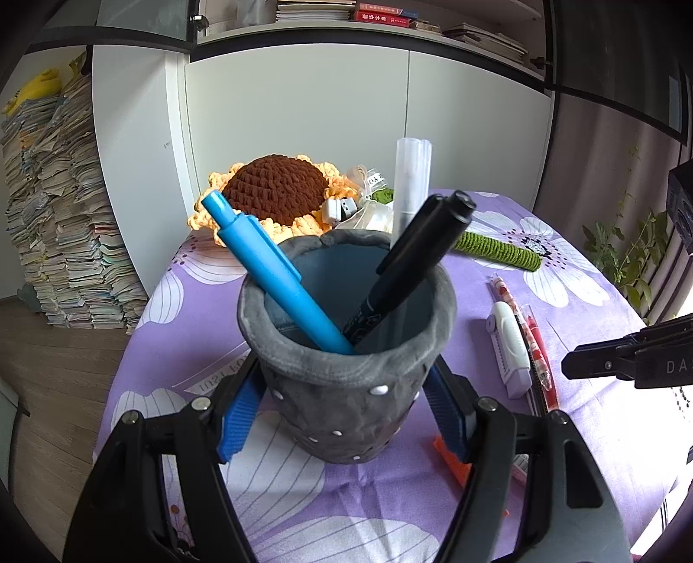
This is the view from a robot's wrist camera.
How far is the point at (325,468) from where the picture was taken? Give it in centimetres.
12 centimetres

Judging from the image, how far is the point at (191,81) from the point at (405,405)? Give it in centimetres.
70 centimetres

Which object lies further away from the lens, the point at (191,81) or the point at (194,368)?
the point at (191,81)

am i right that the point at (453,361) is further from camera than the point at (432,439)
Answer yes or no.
yes

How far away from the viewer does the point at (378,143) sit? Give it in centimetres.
58 centimetres

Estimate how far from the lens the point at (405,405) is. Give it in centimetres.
8 centimetres

